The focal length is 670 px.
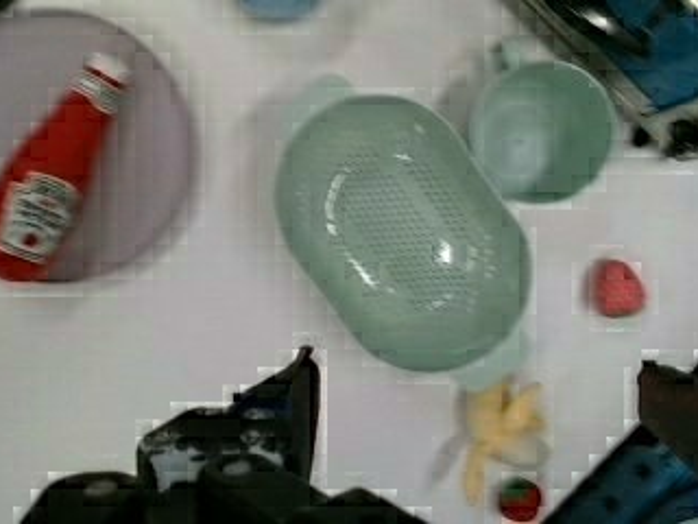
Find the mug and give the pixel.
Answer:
(542, 129)

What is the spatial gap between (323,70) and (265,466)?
511 millimetres

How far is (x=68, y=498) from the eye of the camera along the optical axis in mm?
92

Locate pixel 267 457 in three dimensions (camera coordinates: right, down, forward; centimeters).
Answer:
(-1.3, 3.1, 10.7)

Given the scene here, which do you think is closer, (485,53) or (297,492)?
(297,492)

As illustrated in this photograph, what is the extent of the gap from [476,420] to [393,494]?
9.7 cm

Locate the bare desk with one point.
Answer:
(92, 350)

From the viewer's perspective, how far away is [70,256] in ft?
1.78

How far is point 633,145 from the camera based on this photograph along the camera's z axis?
0.63m

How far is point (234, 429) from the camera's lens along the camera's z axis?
117 millimetres

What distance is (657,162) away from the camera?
634mm

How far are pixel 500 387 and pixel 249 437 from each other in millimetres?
517

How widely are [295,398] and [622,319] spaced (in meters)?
0.56

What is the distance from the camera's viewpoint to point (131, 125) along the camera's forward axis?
1.752 feet

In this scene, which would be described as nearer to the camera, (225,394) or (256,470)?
(256,470)

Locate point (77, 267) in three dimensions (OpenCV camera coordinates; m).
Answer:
(-0.219, 0.004, 0.543)

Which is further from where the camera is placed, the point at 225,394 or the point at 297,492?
the point at 225,394

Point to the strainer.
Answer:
[402,230]

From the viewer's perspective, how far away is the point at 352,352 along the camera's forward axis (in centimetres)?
58.7

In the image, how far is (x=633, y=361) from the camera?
2.059 ft
